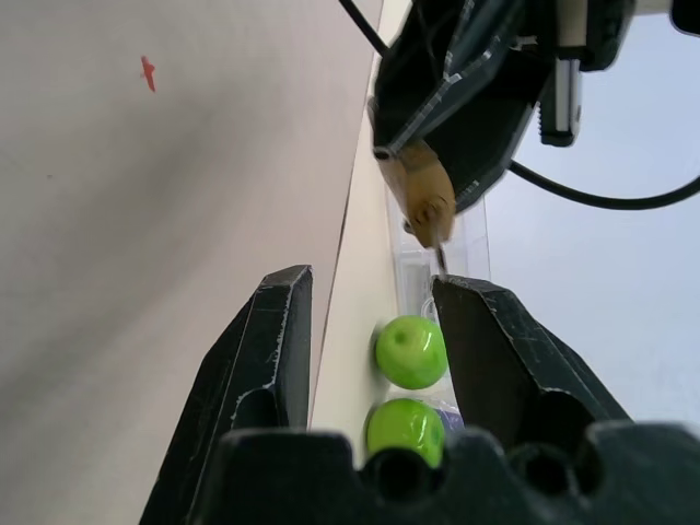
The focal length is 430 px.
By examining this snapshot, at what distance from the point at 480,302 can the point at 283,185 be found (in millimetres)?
224

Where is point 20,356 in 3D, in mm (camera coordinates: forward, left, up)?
(132, 102, -30)

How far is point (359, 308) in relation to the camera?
1.296 feet

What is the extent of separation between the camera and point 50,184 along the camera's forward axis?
142 millimetres

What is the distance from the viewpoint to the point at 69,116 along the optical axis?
0.148m

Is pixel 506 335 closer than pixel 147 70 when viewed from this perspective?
Yes

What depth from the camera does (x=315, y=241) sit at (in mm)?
326

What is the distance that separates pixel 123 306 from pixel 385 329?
0.296 metres

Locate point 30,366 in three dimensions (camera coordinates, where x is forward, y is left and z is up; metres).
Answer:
(0.134, 0.101, -0.034)

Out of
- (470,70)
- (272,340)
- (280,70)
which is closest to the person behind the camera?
(272,340)

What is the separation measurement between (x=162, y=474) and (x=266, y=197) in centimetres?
21.6

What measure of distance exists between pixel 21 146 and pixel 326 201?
9.15 inches

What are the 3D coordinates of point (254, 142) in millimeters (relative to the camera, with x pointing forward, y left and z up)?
(253, 55, 69)

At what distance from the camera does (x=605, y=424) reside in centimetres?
5.7

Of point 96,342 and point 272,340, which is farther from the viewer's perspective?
point 96,342

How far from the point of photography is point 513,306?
7.6 cm

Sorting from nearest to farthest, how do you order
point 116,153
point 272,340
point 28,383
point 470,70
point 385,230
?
point 272,340 → point 470,70 → point 28,383 → point 116,153 → point 385,230

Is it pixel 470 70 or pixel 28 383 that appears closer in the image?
pixel 470 70

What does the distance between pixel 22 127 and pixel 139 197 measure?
47 millimetres

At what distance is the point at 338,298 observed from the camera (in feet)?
1.167

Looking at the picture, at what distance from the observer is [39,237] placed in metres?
0.138

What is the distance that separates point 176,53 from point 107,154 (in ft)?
0.219

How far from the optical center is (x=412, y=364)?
399 millimetres
